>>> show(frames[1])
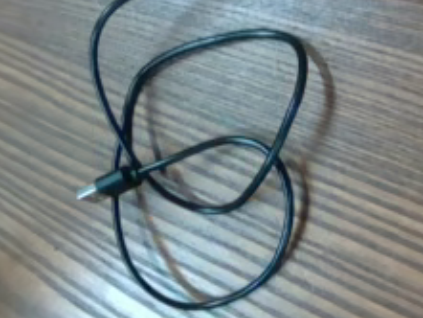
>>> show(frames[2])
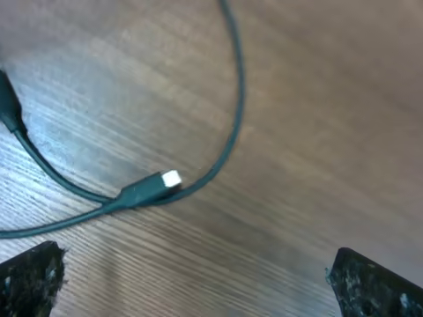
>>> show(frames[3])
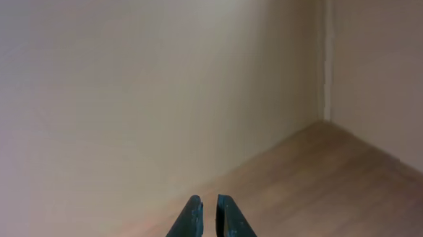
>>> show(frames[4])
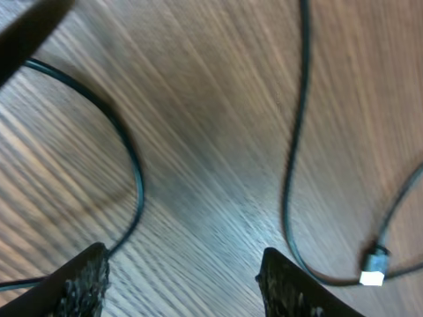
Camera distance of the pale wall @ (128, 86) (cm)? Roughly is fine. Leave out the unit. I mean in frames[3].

56

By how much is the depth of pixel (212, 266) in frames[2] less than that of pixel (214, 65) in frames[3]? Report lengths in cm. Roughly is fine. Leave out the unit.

45

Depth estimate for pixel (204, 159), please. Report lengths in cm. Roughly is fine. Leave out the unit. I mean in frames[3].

73

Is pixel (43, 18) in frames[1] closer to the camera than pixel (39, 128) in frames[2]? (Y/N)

N

